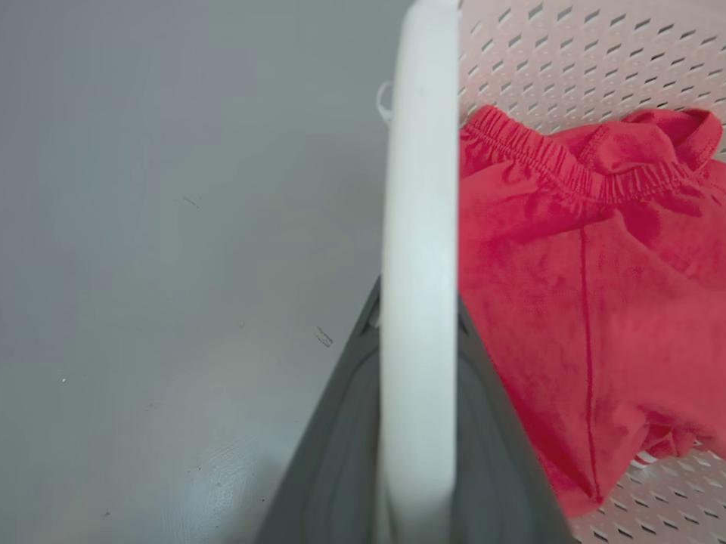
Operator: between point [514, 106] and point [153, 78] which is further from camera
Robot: point [153, 78]
